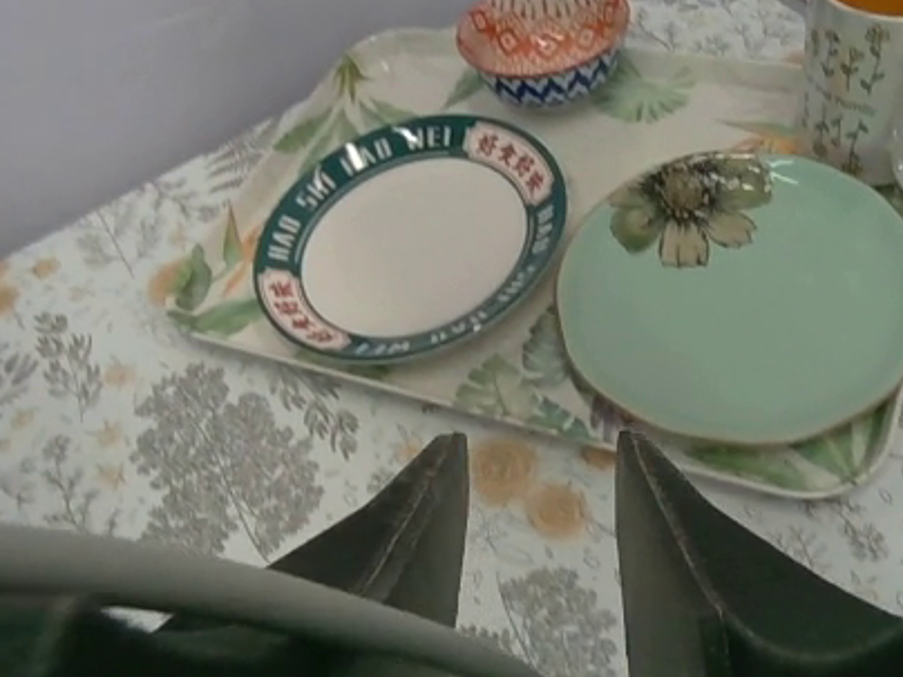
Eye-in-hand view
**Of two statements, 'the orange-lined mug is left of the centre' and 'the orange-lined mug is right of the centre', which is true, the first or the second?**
The second

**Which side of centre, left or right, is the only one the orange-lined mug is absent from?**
Left

